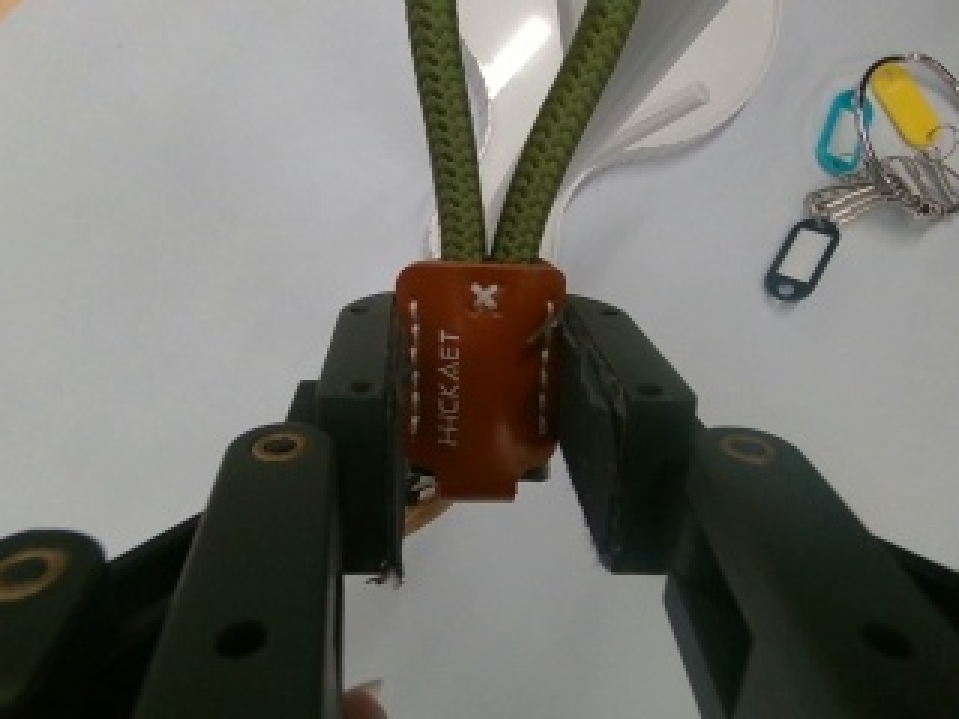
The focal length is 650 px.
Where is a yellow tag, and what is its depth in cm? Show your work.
Location: (903, 100)
Edges: (882, 66), (931, 145)
Size in the image = sqrt((931 - 882)^2 + (145 - 66)^2) = 93 px
Actual size ≈ 4.8 cm
Depth = focal length * actual size / size in the image = 650 * 4.8 / 93 = 33.5 cm
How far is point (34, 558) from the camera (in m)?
0.062
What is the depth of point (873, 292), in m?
0.323
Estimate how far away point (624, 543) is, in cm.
8.3
